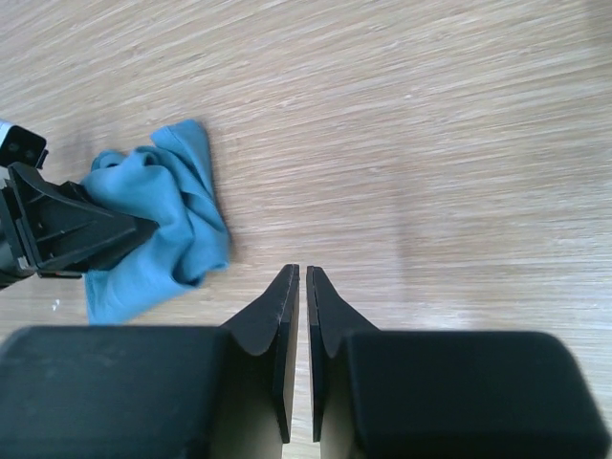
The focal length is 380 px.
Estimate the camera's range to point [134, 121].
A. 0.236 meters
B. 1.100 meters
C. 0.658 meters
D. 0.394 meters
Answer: D.
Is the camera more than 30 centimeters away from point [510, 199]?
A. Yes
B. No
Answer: B.
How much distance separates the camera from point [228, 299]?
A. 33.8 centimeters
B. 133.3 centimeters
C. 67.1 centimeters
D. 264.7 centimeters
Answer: A.
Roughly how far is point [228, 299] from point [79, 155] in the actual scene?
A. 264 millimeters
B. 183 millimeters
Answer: A.
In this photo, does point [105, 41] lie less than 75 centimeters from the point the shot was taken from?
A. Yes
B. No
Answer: A.
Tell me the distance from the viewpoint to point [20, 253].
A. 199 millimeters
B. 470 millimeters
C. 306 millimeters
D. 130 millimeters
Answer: C.
